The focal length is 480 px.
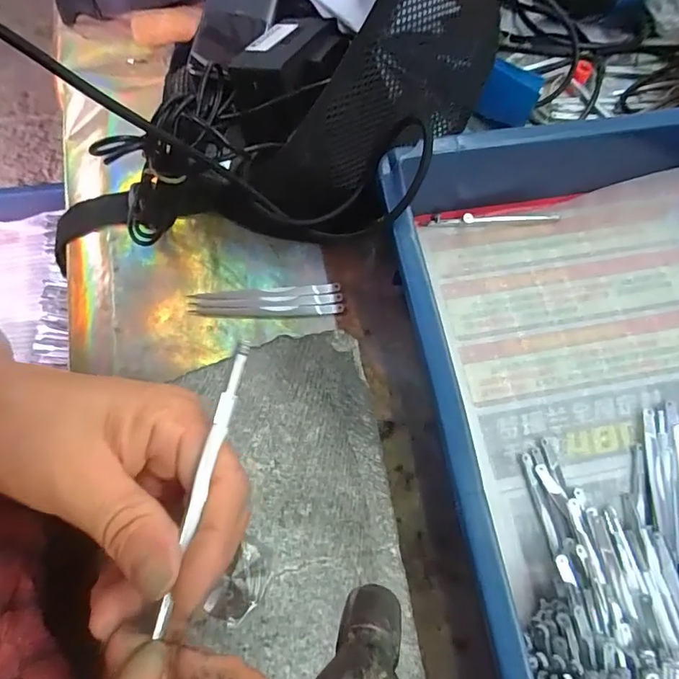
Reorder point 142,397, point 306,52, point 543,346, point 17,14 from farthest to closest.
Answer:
point 17,14 > point 543,346 > point 306,52 > point 142,397

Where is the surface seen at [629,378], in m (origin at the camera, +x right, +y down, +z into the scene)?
(0.205, 0.027, 0.338)

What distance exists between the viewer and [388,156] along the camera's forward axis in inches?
11.91

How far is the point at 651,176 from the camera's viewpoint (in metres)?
0.380

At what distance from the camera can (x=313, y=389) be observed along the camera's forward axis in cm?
27.2

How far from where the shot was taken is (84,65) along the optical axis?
1.409 feet

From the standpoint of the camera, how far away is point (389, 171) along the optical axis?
30.0 centimetres

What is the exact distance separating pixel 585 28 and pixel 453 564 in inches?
18.83

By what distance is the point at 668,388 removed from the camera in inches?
13.28

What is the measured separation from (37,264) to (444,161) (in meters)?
0.562

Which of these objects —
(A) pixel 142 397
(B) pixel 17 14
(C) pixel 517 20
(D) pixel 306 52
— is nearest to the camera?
(A) pixel 142 397

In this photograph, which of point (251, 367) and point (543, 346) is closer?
point (251, 367)

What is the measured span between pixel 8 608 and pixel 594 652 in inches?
11.13

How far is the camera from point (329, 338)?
0.281 metres

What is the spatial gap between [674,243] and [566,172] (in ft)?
0.362

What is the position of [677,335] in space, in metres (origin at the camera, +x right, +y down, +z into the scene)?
(0.246, -0.003, 0.349)

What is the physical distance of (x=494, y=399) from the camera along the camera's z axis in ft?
1.077

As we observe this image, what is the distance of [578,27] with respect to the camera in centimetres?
43.9

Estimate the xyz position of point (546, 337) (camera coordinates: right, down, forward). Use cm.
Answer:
(14.9, -0.1, 34.5)

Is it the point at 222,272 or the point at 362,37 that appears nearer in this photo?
the point at 362,37

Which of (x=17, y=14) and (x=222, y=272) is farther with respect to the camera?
(x=17, y=14)

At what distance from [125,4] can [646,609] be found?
598mm

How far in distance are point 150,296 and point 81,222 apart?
0.092 meters
